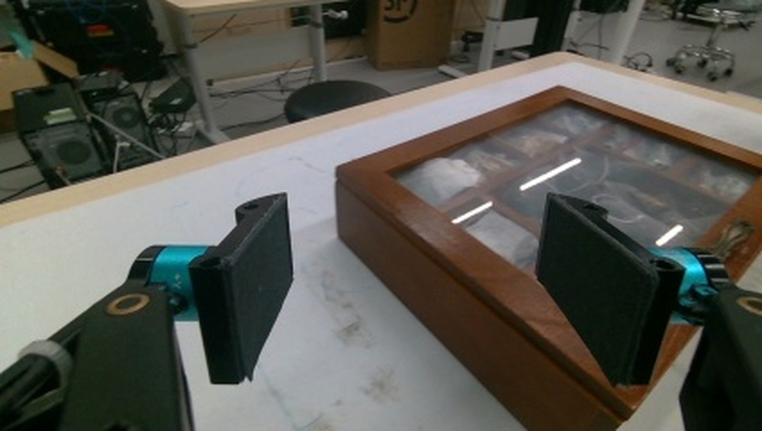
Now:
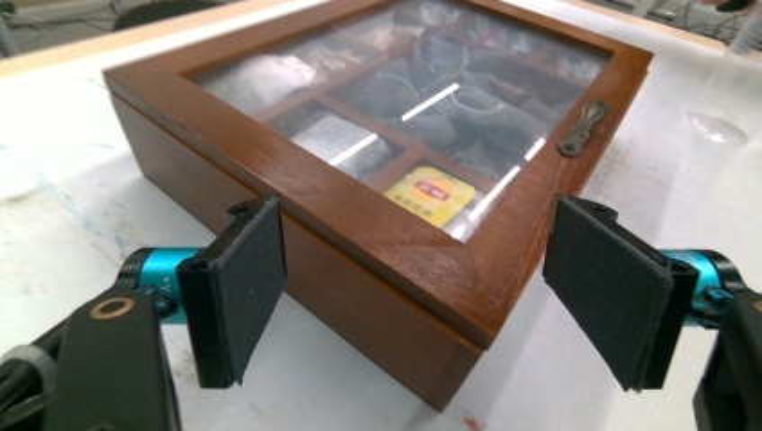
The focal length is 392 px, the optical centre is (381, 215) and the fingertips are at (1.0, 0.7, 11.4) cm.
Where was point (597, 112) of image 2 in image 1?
[740, 233]
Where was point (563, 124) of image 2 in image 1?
[703, 240]
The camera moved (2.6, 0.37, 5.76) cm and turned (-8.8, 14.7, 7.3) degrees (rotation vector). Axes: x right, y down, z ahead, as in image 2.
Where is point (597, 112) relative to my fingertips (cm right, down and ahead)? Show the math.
Same point in image 1: (740, 233)
Lens distortion: small
Without the rotation = (740, 233) rotated by (8.8, -14.7, -7.3) degrees = (587, 142)
Disparity in y = 142 − 112 = 30 px
Pixels from centre = 142 − 215 = -73 px
Depth = (focal length × move down − pixels from centre × move ahead) ÷ disparity = (392 × 0.37 − (-73) × 5.76) ÷ 30 = (145.04 − (-420.48)) ÷ 30 = 565.52 ÷ 30 = 18.9 cm
Right of the camera ≈ 10.6 cm
Down from the camera ≈ -5.0 cm
From the fingertips = (right, down, depth) − fingertips = (10.6, -5.0, 18.9) − (1.0, 0.7, 11.4) = (9.6, -5.7, 7.5) cm
Would the fingertips close on that exact spot? no
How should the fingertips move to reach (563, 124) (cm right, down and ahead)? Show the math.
Same point in image 1: (703, 240)
Lens distortion: small
Without the rotation = (703, 240) rotated by (8.8, -14.7, -7.3) degrees = (560, 151)
Disparity in y = 151 − 124 = 27 px
Pixels from centre = 151 − 215 = -64 px
Depth = (focal length × move down − pixels from centre × move ahead) ÷ disparity = (392 × 0.37 − (-64) × 5.76) ÷ 27 = (145.04 − (-368.64)) ÷ 27 = 513.68 ÷ 27 = 19.0 cm
Right of the camera = (x − centre x) × depth ÷ focal length = (563 − 381) × 19.0 ÷ 392 = 8.8 cm
Down from the camera = (y − centre y) × depth ÷ focal length = (124 − 215) × 19.0 ÷ 392 = -4.4 cm
From the fingertips = (right, down, depth) − fingertips = (8.8, -4.4, 19.0) − (1.0, 0.7, 11.4) = (7.8, -5.1, 7.6) cm
Would the fingertips close on that exact spot? no
